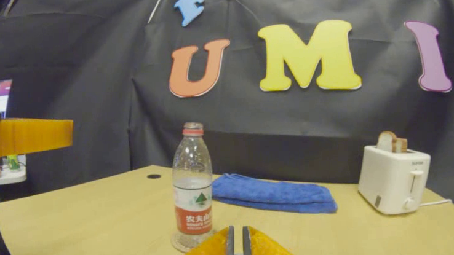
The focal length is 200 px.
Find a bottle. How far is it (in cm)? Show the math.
Position in the image: (192, 185)
Endpoints: (173, 186), (211, 186)
Size in the image = 211 - 173 = 38 px
Actual size ≈ 5.6 cm
Distance = focal length · actual size / size in the image = 200 · 5.6 / 38 = 29.5 cm
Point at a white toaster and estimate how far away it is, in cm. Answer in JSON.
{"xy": [394, 179], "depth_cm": 32.6}
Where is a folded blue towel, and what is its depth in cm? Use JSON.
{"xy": [274, 193], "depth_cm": 50.2}
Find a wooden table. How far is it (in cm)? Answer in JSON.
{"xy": [92, 235], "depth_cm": 26.5}
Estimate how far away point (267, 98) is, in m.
0.676
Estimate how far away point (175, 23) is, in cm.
86.4
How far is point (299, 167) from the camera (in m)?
0.650
